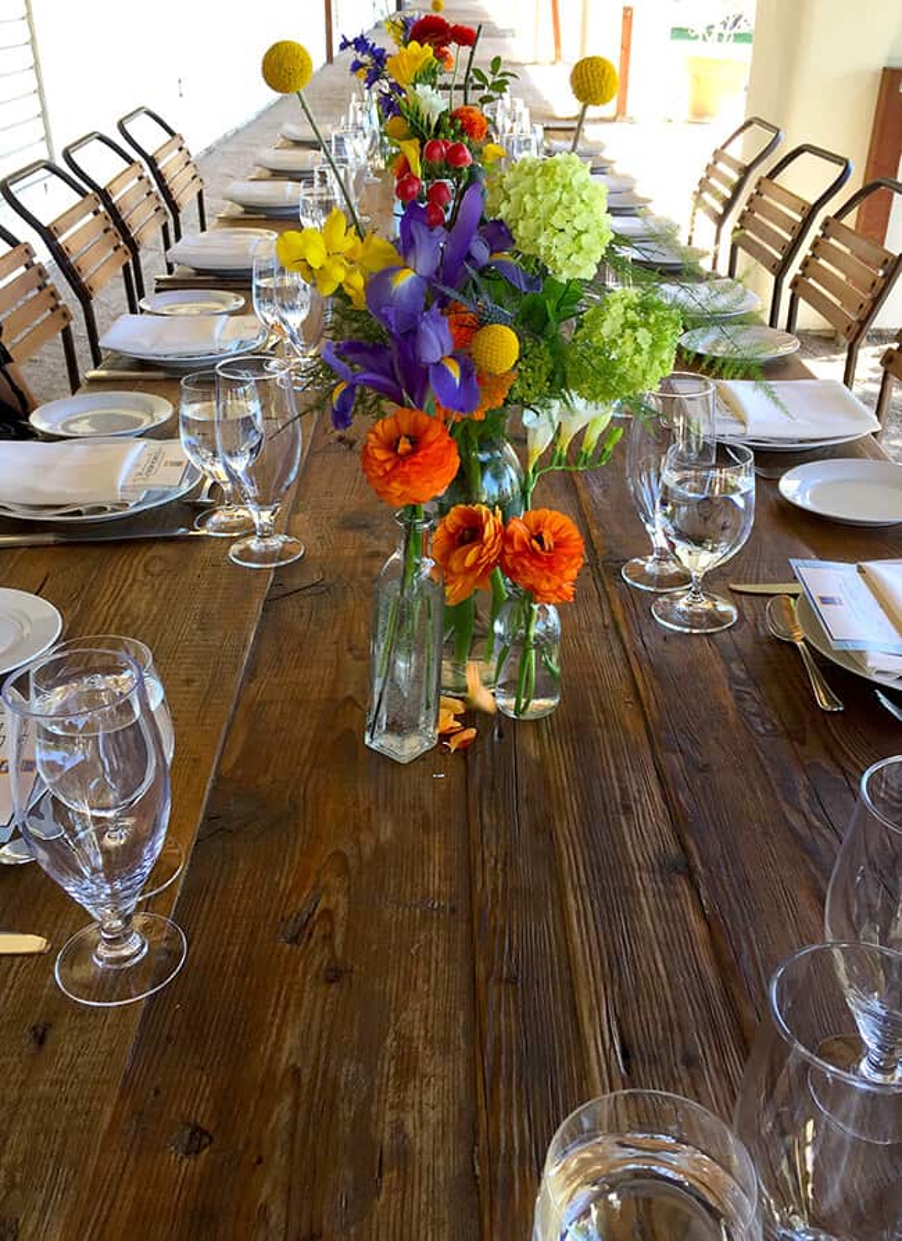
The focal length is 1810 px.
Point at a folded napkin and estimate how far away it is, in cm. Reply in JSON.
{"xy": [791, 410], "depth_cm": 200.5}
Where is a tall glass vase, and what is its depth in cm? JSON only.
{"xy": [479, 610], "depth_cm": 148.8}
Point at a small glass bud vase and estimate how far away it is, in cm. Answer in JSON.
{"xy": [407, 646], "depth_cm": 142.3}
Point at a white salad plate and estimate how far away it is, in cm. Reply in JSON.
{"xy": [101, 415], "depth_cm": 203.5}
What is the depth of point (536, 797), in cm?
139.5
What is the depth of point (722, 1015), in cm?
122.3
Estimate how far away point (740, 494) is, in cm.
154.5
